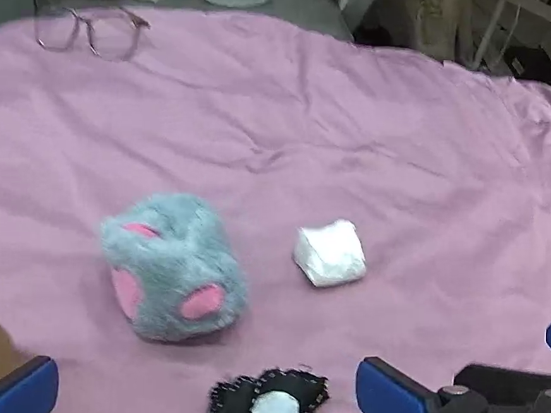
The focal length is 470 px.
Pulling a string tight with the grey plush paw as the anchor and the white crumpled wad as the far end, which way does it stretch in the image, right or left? right
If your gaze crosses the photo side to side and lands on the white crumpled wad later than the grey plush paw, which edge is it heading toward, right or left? right
